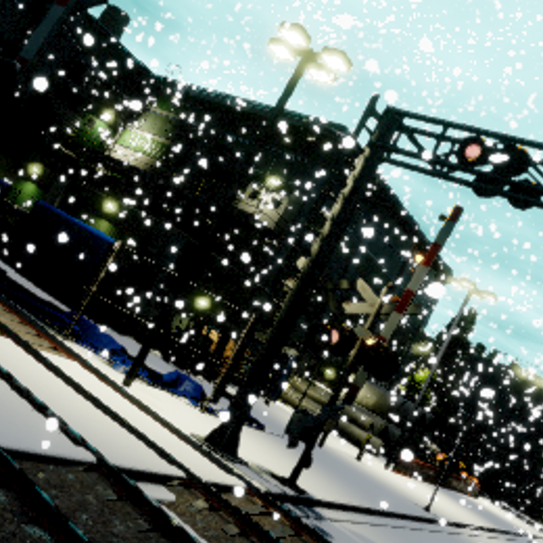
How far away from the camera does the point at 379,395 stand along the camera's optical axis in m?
44.9

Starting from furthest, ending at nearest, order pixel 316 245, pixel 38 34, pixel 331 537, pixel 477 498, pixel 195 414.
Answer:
1. pixel 477 498
2. pixel 195 414
3. pixel 316 245
4. pixel 331 537
5. pixel 38 34

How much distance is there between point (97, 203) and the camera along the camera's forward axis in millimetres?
32133

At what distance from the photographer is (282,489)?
1485 centimetres

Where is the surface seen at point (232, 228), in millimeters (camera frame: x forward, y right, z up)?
(38030, -2276, 2620)

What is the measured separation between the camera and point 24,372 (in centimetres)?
1213

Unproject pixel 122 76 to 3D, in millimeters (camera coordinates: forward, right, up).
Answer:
(43373, -10114, 13314)

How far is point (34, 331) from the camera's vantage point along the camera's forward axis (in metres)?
17.2

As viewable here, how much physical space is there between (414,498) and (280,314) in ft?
52.0

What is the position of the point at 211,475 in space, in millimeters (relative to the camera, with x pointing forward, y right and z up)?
(12498, -1114, -3602)

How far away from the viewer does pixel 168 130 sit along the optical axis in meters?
43.2

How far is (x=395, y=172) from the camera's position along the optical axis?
11563 millimetres

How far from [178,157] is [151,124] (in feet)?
13.9

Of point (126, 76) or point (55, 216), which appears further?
point (126, 76)

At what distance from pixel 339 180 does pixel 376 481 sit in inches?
587

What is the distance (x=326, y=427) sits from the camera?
16178 millimetres

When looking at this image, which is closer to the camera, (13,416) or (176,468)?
(13,416)

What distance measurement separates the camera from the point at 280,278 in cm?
1549

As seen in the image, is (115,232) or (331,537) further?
(115,232)

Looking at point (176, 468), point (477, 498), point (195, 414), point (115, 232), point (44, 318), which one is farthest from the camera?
point (477, 498)

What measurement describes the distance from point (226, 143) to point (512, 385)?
4414cm

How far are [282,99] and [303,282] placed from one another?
5102mm

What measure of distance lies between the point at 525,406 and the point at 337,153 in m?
42.7
